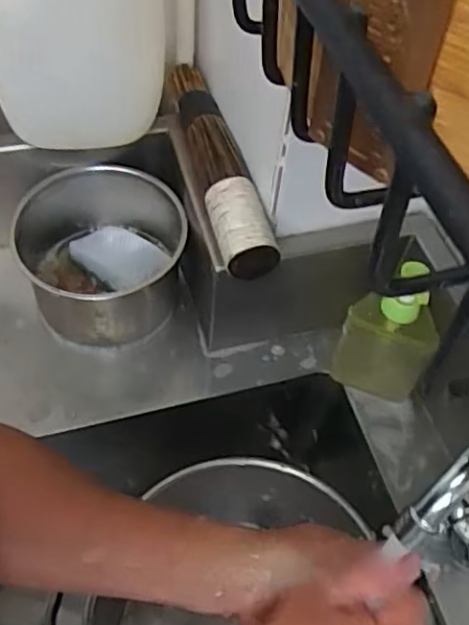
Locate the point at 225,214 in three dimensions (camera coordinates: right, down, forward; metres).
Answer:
(-0.008, -0.089, 0.584)

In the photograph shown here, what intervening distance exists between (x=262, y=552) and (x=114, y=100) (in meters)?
0.44

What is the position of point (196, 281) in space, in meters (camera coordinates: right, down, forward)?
(-0.049, -0.040, 0.826)

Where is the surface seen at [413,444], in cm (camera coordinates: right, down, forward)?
(18.5, 13.4, 67.3)

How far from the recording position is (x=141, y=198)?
764 mm

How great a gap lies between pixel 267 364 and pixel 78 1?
0.41 meters

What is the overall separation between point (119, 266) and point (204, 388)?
0.543ft

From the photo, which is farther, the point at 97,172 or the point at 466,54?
the point at 97,172

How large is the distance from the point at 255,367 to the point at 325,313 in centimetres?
10.0

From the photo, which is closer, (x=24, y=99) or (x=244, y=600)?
(x=244, y=600)

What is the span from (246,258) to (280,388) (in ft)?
0.66

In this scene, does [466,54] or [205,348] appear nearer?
[466,54]

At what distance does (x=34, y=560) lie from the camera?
1.380 feet

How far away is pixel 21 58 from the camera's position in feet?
2.02

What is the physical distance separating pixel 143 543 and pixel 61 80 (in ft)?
1.44

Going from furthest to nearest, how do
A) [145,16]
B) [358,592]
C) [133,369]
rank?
[133,369], [145,16], [358,592]

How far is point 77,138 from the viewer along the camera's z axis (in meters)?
0.67

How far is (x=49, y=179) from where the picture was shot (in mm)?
705

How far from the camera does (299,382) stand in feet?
2.37

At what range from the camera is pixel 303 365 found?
726 millimetres

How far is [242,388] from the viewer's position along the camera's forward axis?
0.70 meters

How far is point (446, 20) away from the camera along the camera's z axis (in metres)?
0.11

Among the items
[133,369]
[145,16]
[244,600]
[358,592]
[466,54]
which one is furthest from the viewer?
[133,369]
